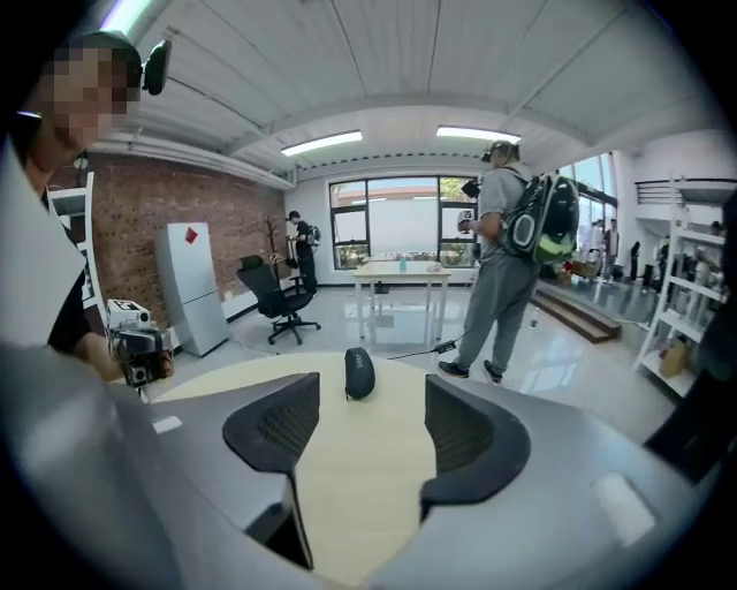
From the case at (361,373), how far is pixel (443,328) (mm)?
~2029 mm
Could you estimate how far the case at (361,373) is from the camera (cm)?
~37.5 cm
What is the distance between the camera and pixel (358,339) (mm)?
~2025 mm
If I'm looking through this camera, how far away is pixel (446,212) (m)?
~3.776 m
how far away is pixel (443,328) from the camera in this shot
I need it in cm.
~211.8 cm
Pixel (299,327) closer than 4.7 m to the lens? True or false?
true
